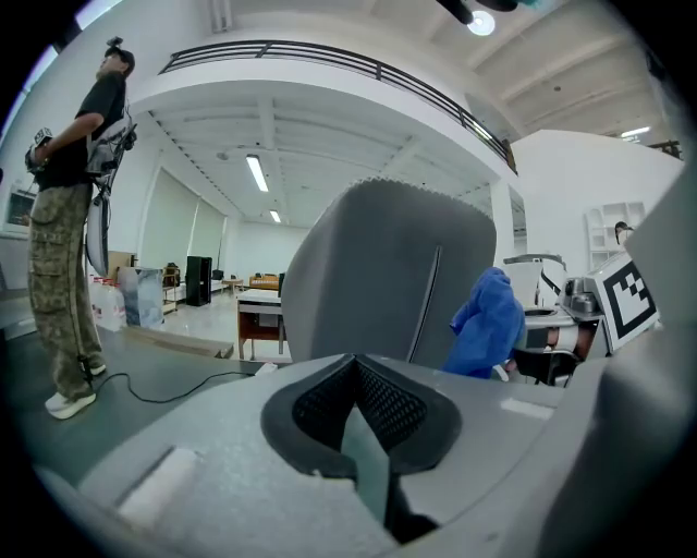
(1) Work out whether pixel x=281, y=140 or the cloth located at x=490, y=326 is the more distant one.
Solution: pixel x=281, y=140
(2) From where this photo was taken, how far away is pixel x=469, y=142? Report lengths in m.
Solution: 1.555
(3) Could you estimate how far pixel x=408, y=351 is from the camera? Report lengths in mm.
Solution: 253
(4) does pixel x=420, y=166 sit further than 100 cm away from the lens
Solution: Yes
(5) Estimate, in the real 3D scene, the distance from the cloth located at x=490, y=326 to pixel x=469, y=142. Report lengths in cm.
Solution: 276.8
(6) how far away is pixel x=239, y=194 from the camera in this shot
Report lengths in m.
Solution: 3.816
